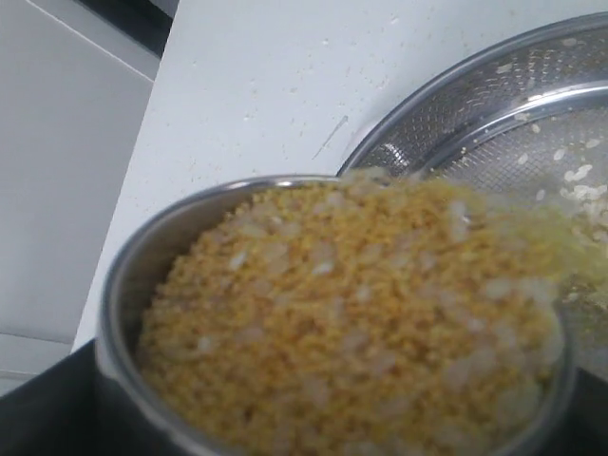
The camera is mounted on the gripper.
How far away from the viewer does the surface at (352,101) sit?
I'd estimate 313 mm.
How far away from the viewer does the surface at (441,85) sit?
I'd estimate 207 mm.
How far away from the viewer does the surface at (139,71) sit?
I'd estimate 1019 mm.
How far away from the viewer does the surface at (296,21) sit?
I'd estimate 399 mm.
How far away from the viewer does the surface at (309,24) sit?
I'd estimate 384 mm.
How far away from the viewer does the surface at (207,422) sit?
I'd estimate 67 mm.
